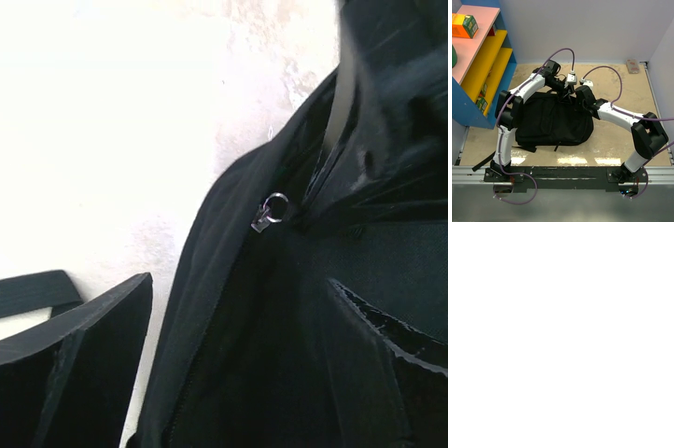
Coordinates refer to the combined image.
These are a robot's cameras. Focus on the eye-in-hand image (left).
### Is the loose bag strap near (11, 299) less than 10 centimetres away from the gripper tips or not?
No

